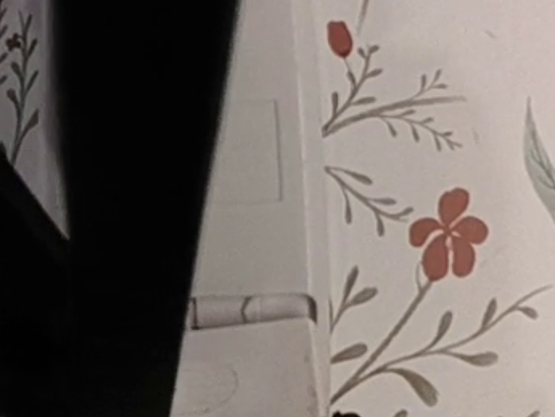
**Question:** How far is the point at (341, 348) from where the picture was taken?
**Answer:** That's 11.3 cm.

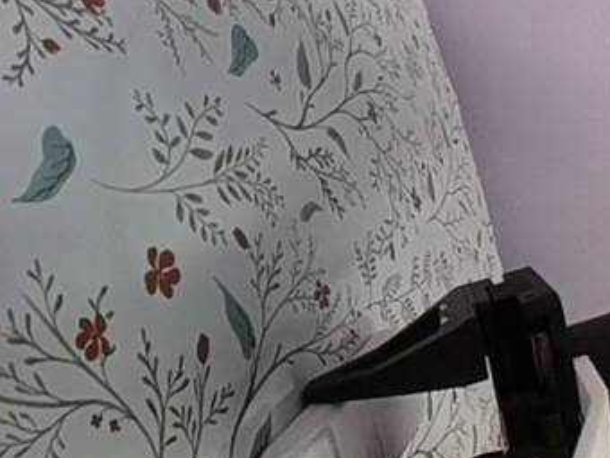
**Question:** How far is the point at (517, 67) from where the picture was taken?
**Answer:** That's 68.3 cm.

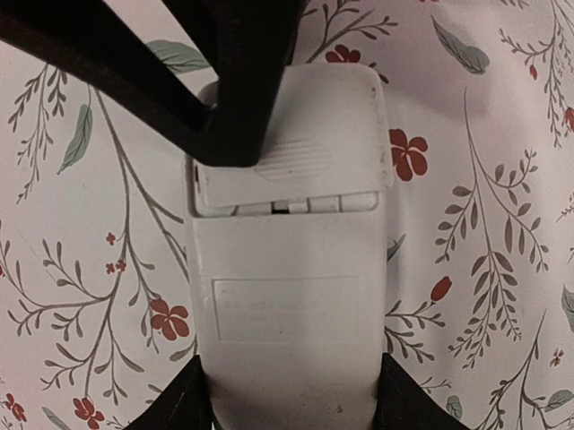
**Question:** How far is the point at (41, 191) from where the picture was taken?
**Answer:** That's 9.1 cm.

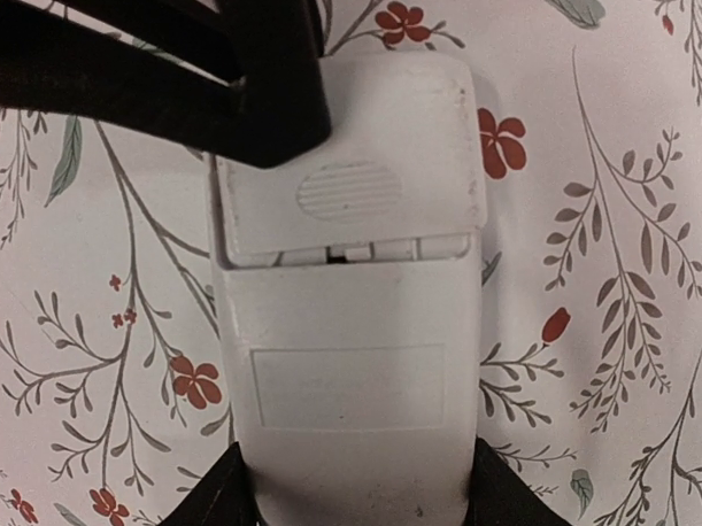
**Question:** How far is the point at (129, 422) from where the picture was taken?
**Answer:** That's 9.7 cm.

